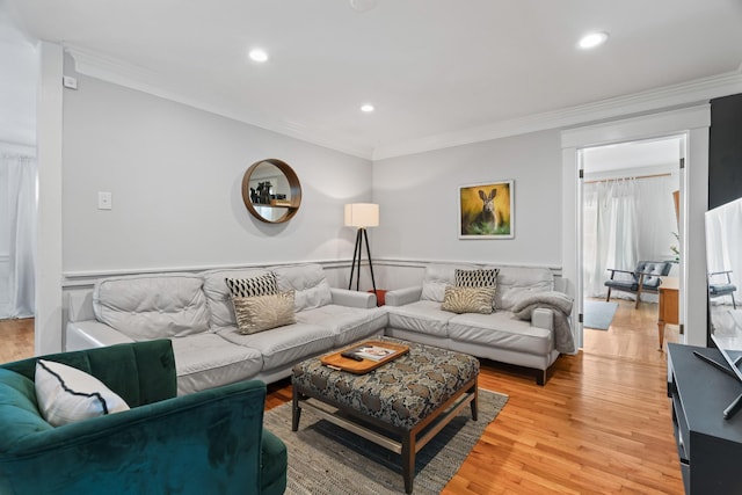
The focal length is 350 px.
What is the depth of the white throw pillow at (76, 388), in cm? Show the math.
Endpoints: (37, 405), (128, 405)
True size ≈ 23.4 cm
Size in the image = 128 - 37 = 91 px
Distance = focal length × true size / size in the image = 350 × 23.4 / 91 = 90.0 cm
